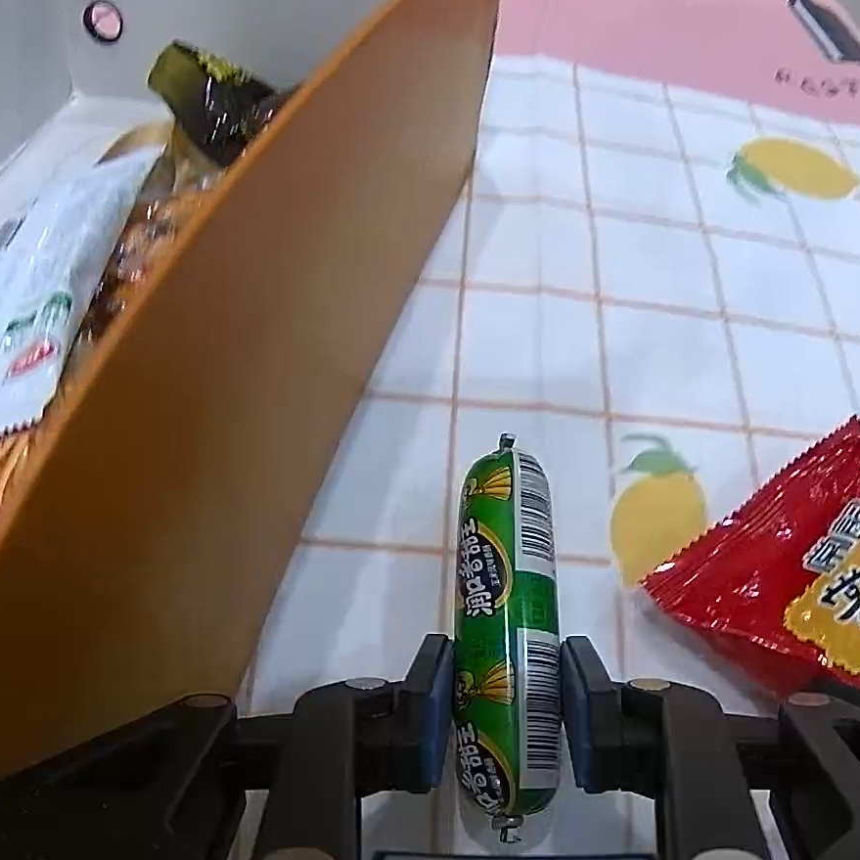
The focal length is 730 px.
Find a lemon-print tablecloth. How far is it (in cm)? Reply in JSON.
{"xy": [708, 267], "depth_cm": 26.4}
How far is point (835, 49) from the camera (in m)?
0.395
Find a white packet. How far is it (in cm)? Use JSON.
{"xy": [13, 318], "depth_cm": 16.2}
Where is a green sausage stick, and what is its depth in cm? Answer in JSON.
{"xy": [508, 541], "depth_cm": 15.0}
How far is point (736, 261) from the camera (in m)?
0.269
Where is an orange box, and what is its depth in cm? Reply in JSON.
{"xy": [198, 377], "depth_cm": 10.3}
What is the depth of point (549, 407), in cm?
22.2
